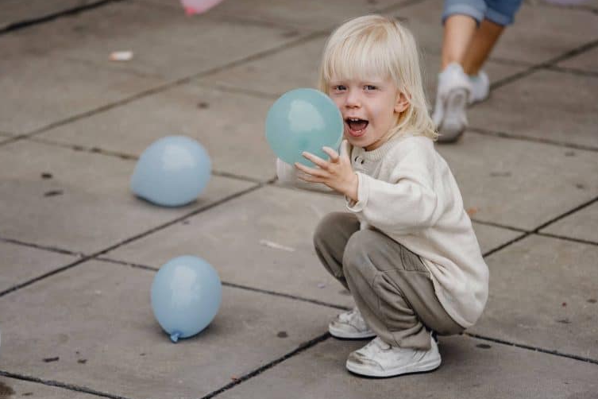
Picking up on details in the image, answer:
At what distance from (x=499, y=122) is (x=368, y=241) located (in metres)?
4.42

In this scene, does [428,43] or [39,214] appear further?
[428,43]

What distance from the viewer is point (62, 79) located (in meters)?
11.0

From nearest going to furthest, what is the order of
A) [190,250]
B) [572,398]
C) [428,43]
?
[572,398]
[190,250]
[428,43]

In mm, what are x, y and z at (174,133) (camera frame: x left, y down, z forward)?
(684, -364, 9621)

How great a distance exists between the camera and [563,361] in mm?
6049

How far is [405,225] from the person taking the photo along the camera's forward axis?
17.9 ft

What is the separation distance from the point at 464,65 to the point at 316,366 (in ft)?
13.9

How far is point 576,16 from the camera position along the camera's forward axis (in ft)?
44.0

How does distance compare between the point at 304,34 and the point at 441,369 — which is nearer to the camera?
the point at 441,369

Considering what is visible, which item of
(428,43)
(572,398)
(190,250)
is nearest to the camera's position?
(572,398)

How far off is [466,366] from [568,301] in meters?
0.87

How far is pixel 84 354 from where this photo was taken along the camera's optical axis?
20.0 ft

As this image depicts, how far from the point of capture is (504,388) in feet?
19.0

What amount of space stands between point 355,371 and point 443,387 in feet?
1.01

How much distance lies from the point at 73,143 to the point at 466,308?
4.09 m

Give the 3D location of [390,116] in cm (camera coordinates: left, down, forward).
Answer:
(-30, -27, 568)

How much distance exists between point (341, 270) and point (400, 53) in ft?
3.18

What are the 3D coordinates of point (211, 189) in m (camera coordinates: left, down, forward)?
(0.43, -0.05, 8.57)

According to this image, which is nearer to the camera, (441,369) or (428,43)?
(441,369)

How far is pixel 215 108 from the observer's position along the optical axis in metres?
10.3

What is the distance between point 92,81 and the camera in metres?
11.0

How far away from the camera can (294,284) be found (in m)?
6.99
